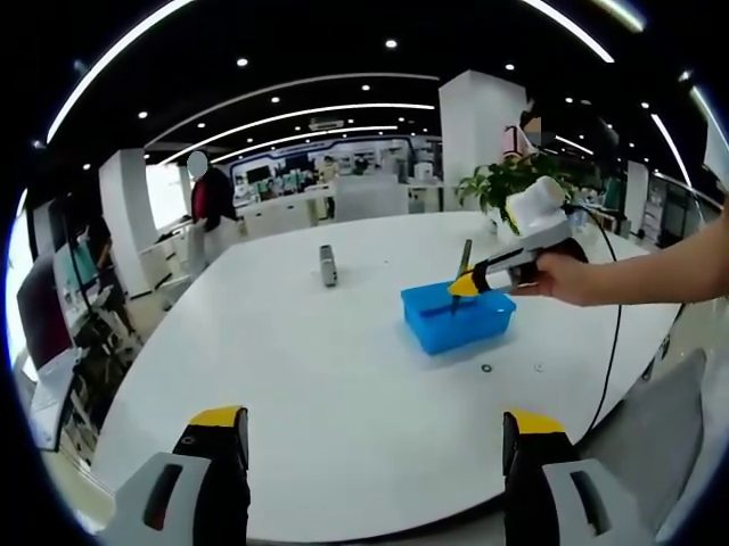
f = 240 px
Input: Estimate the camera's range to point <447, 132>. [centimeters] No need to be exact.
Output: Close to 301 centimeters.
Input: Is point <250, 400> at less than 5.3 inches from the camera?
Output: no
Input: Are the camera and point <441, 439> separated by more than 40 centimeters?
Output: no
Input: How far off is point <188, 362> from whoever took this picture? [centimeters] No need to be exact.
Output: The camera is 35 centimeters from point <188, 362>.
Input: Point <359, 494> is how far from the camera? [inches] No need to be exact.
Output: Roughly 7 inches from the viewpoint.
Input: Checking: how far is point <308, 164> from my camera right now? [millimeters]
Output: 4581 millimeters from the camera.
